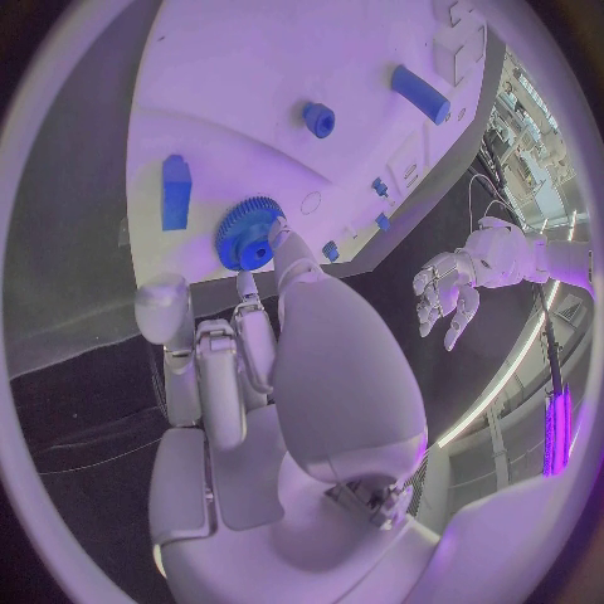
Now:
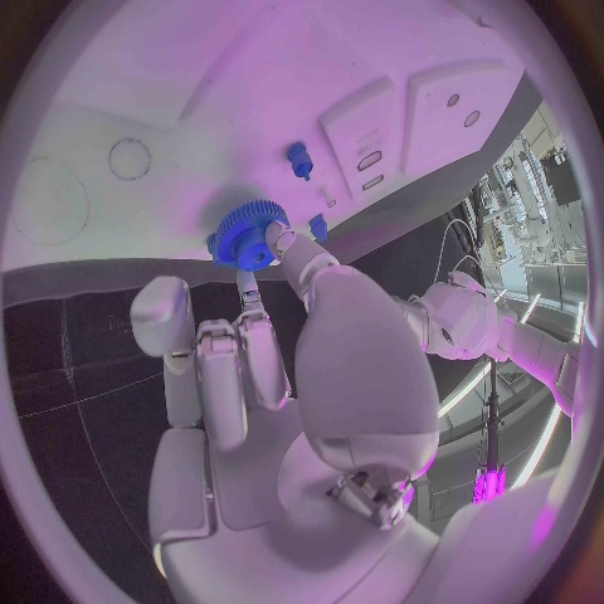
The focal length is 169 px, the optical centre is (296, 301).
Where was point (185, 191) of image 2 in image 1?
[326, 217]
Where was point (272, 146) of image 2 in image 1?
[367, 184]
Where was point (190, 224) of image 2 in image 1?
[319, 238]
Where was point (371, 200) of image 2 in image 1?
[411, 190]
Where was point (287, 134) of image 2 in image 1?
[374, 175]
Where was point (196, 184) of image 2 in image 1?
[332, 212]
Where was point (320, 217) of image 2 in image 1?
[382, 213]
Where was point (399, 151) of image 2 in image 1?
[424, 156]
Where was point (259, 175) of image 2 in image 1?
[359, 200]
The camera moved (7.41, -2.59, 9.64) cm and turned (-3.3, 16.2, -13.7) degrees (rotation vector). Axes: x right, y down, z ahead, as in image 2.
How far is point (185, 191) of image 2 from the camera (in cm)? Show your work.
In image 1: (326, 217)
Lens distortion: too large to triangulate
Estimated depth ≈ 8.8 cm
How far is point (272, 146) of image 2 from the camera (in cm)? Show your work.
In image 1: (367, 184)
Lens distortion: too large to triangulate
Estimated depth ≈ 9.0 cm
